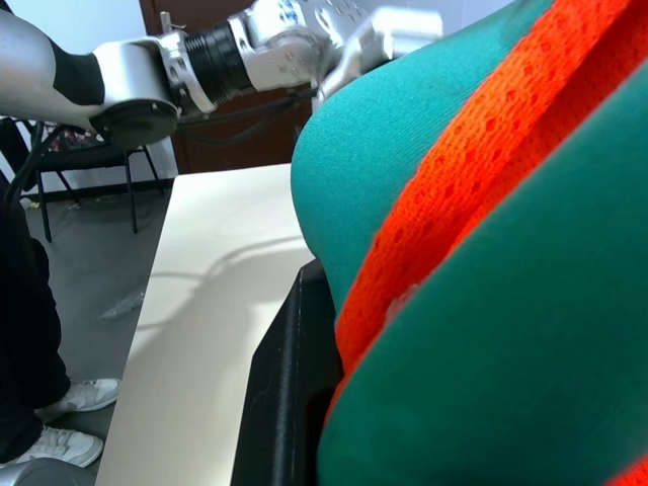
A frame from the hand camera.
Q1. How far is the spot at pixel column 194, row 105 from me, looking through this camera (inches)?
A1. 13.0

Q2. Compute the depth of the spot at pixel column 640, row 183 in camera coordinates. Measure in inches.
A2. 1.6

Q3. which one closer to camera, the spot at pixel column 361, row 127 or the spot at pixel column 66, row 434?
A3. spot at pixel column 361, row 127

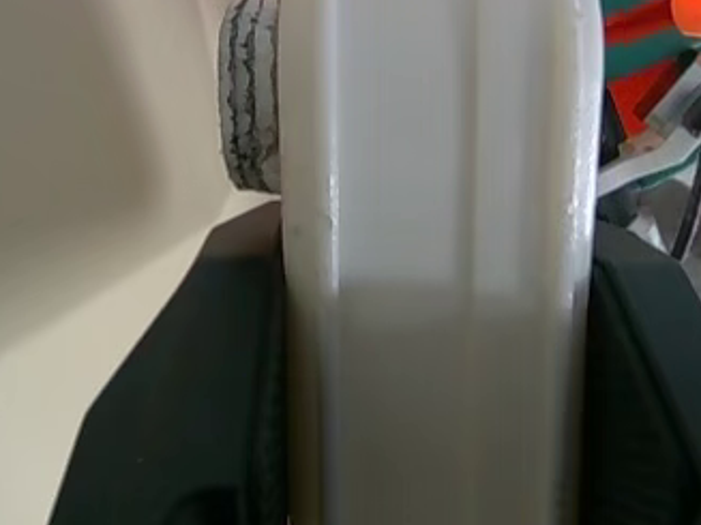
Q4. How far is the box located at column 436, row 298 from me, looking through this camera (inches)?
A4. 2.8

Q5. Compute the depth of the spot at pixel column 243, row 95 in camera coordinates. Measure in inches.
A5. 3.3

